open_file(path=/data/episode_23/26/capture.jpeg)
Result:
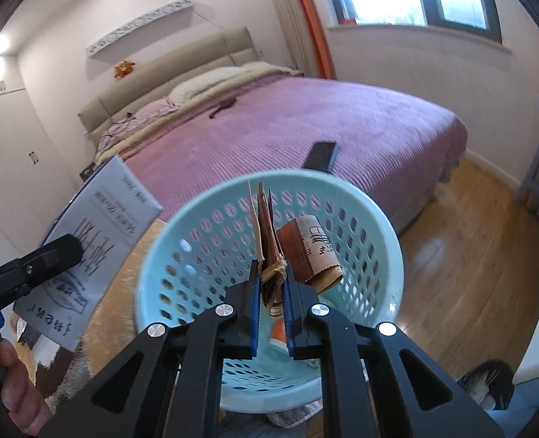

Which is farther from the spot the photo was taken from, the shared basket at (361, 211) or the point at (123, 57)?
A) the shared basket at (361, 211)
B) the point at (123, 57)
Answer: B
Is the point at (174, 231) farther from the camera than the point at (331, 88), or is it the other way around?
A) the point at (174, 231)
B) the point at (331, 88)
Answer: B
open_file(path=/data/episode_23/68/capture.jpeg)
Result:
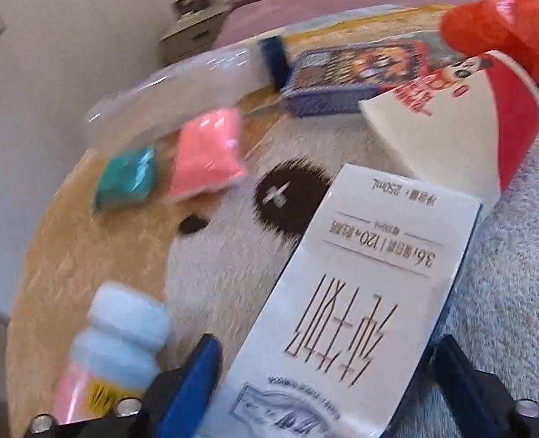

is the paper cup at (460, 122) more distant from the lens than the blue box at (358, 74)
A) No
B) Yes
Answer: A
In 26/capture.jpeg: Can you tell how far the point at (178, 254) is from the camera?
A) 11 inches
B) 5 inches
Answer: A
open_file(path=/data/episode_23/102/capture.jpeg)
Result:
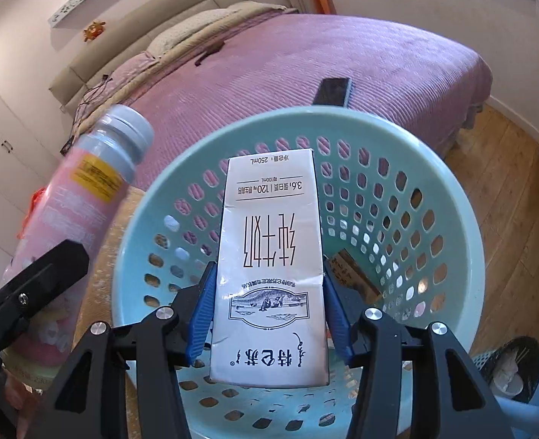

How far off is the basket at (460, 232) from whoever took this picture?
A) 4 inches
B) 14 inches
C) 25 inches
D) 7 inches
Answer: A
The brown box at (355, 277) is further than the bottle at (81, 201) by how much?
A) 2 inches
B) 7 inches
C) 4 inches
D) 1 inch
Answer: B
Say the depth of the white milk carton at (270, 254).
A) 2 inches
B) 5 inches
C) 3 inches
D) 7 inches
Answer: B
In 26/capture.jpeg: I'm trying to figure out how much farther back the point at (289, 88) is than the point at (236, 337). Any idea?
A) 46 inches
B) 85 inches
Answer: A
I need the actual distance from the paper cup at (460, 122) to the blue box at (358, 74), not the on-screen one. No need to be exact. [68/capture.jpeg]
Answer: 3 inches.
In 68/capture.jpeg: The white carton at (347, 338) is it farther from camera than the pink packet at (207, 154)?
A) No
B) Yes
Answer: A
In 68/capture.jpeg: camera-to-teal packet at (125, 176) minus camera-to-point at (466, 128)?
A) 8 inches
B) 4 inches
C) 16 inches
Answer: B
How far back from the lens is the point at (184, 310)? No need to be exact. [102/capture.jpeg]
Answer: 3 inches.
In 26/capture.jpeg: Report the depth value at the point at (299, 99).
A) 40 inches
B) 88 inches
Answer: A
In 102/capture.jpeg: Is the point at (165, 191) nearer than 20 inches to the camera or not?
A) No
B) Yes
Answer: B
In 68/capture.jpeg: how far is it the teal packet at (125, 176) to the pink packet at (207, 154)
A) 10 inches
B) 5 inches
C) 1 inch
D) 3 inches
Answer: D
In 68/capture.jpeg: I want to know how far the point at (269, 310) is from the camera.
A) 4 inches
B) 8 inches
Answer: A
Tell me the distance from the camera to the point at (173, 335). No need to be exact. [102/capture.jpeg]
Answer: 3 inches.
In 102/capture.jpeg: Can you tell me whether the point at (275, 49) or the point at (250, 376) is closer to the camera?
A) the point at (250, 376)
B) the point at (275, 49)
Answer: A
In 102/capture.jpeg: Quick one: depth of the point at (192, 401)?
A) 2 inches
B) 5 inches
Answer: B
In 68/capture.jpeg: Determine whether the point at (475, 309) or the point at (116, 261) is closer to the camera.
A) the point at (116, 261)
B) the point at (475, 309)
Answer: B
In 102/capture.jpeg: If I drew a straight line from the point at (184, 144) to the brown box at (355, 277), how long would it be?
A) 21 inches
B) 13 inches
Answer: A
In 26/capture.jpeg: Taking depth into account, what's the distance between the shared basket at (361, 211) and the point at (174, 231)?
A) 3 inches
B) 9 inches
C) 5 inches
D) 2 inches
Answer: B
